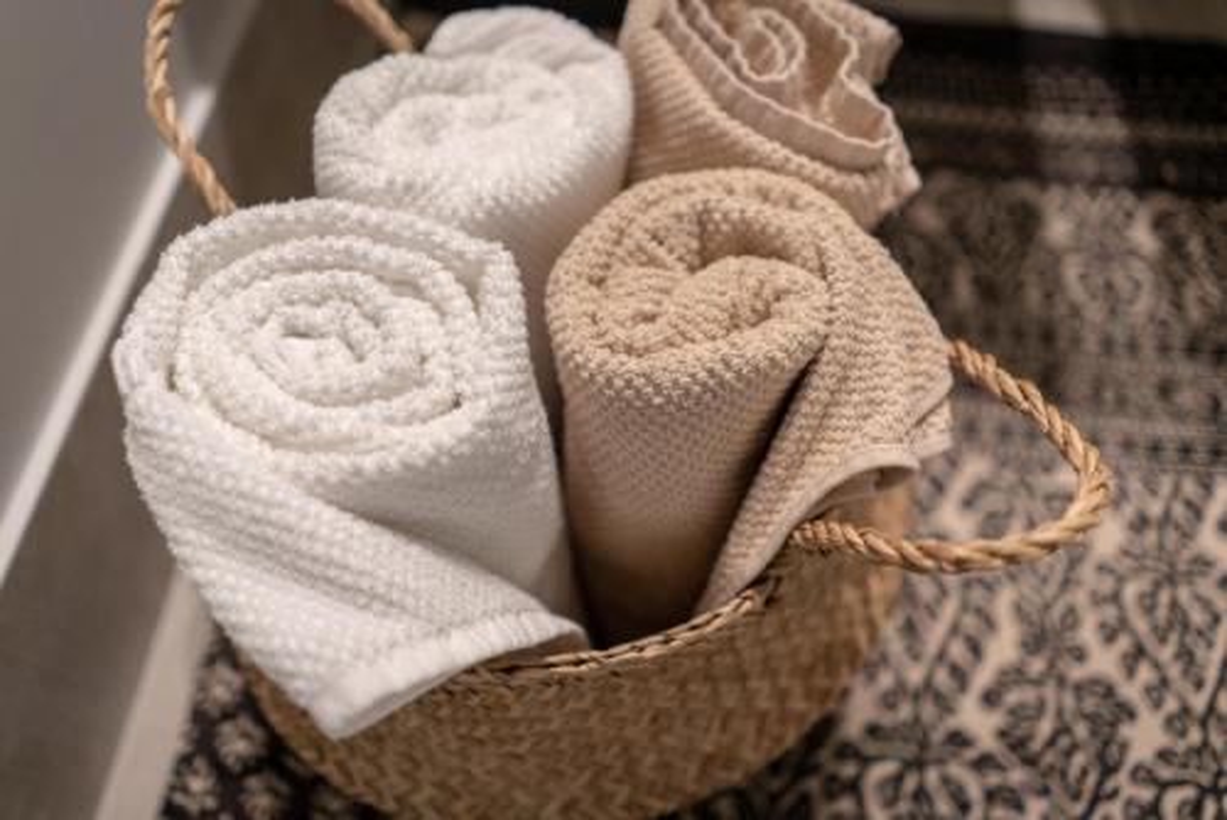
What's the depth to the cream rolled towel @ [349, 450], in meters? Roughly 0.644 m from the viewpoint.
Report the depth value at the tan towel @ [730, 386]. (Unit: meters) Approximately 0.671 m.
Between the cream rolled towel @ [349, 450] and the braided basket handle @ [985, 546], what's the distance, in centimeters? approx 23.5 cm
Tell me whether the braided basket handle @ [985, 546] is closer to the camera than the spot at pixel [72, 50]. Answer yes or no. Yes.
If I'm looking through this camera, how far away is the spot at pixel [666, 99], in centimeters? It's about 77.4 cm away.
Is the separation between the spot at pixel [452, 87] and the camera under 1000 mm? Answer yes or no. Yes.
